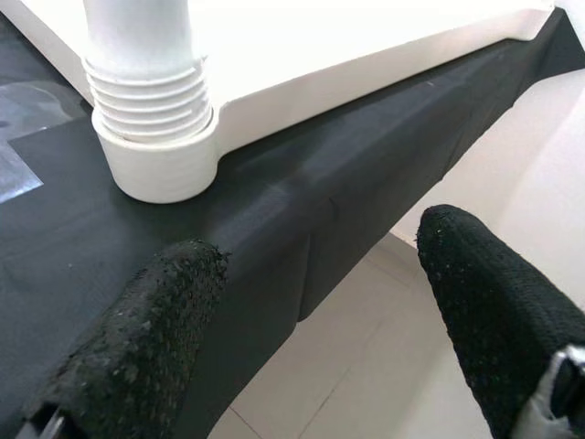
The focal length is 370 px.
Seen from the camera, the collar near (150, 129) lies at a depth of 0.154m.
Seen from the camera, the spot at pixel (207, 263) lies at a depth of 0.091m.
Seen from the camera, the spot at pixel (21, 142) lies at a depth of 0.210m.
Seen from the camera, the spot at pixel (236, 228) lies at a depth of 0.186m.
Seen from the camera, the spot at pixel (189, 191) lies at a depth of 0.185m.
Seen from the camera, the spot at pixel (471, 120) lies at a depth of 0.399m.
